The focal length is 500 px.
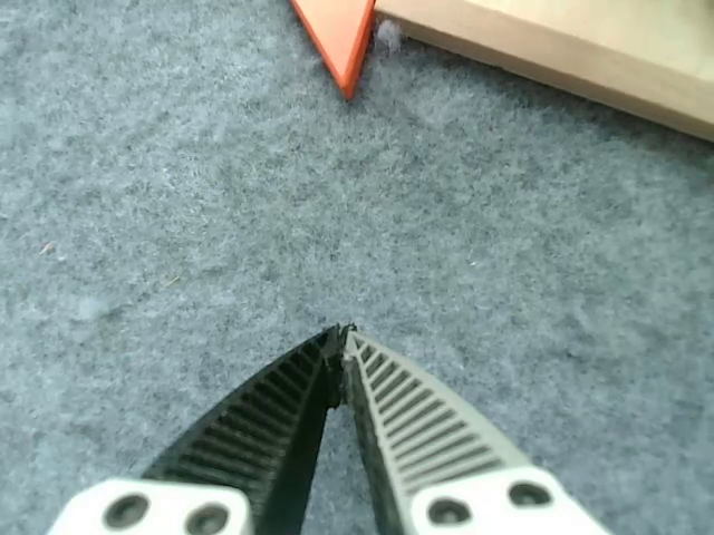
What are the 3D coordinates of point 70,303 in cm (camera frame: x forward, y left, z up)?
(14.6, 8.2, -1.0)

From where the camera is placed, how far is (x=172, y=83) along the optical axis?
147mm

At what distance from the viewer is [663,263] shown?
12.3cm

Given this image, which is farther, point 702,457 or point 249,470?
point 702,457

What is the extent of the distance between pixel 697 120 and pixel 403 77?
7.3cm

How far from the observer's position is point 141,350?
0.142 m

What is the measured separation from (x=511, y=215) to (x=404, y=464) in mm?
74

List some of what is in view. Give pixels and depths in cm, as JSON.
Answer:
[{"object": "tray", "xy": [558, 47], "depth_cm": 12.9}]

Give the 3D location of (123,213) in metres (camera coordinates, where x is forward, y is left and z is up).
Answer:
(0.146, 0.067, 0.016)

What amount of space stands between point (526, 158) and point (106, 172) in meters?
0.118

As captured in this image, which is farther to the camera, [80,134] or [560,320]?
[80,134]

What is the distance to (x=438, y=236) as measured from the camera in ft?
0.435

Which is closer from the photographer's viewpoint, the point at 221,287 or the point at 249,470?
the point at 249,470

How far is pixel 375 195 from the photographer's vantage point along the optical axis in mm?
136

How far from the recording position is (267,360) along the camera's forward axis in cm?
13.7

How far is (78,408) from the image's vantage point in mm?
143

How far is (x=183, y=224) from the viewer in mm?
143

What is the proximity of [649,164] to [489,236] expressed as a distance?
4.3 centimetres
